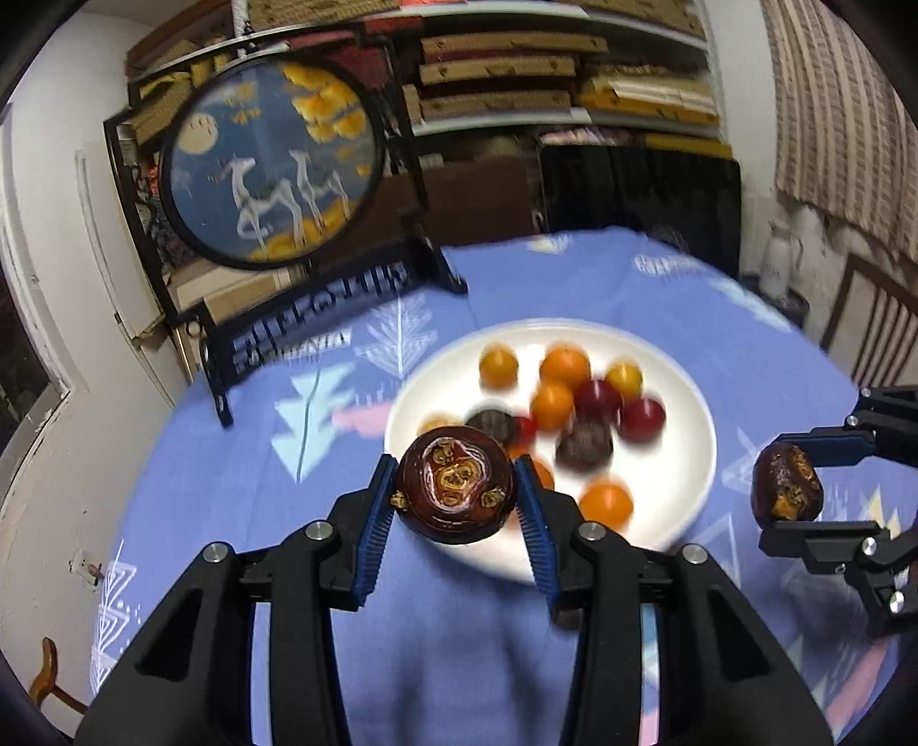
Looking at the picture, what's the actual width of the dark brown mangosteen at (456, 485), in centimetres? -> 3.9 cm
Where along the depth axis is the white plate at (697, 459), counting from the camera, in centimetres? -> 20.7 cm
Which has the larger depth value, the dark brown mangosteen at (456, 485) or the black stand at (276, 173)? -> The black stand
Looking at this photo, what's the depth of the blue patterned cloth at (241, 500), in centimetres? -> 26.8 cm
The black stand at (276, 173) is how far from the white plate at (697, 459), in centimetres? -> 52.7 cm
